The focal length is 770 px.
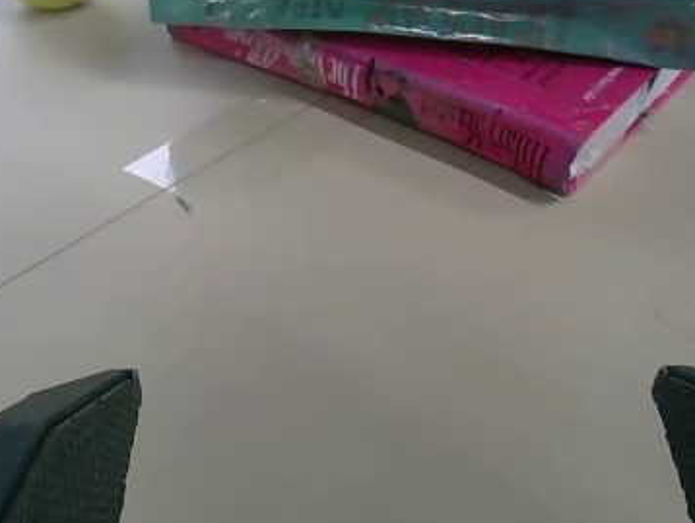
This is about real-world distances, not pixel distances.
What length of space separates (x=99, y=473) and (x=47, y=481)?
1.5 cm

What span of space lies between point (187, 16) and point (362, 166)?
0.397ft

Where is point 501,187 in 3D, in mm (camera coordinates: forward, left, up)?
(297, -59, 28)

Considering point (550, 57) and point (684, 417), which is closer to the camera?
point (684, 417)

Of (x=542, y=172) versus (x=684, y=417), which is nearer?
(x=684, y=417)

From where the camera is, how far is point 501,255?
0.265m

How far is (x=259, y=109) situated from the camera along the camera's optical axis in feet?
1.111

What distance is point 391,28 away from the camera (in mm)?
336

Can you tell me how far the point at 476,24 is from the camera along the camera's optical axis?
327 millimetres

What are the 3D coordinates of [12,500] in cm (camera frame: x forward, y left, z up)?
(6.3, 2.9, -2.0)

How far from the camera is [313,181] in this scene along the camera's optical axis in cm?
29.7

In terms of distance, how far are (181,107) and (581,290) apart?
0.618 ft

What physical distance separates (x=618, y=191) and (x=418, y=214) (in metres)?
0.079

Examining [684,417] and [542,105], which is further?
[542,105]

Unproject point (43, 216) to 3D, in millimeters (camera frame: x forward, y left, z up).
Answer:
(278, 111, 16)

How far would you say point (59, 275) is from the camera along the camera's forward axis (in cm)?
25.2

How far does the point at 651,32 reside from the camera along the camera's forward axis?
0.313 meters

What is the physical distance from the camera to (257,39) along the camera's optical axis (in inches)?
14.25

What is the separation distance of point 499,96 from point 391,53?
0.182 ft

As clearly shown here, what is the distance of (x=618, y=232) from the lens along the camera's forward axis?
0.277 metres

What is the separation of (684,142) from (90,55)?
27.4cm
